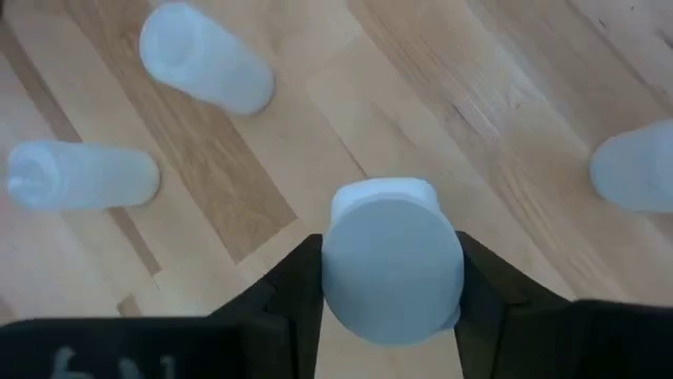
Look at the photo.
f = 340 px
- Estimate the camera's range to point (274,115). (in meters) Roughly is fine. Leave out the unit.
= 0.19
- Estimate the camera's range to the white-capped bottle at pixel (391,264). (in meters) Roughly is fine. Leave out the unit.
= 0.09
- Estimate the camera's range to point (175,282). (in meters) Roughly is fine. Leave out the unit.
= 0.20
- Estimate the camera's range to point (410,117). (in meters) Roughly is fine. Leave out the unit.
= 0.17
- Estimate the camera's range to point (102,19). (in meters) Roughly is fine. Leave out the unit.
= 0.21
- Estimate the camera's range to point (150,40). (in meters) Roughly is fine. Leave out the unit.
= 0.13
